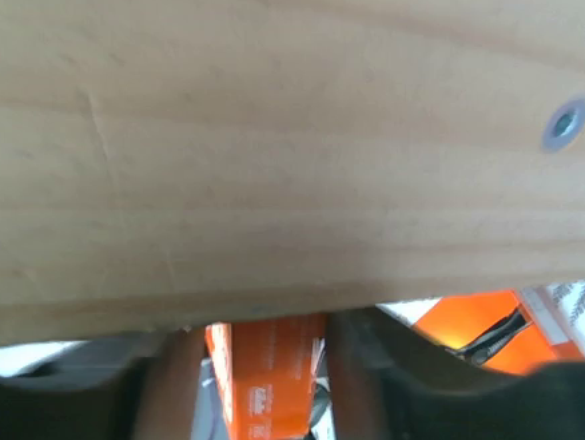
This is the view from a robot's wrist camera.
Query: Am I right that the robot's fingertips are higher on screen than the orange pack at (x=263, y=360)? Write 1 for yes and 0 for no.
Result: 1
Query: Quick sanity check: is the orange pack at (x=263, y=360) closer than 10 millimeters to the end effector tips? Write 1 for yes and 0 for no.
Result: 0
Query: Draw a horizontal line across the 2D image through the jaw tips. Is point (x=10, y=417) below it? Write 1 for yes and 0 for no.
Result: 1
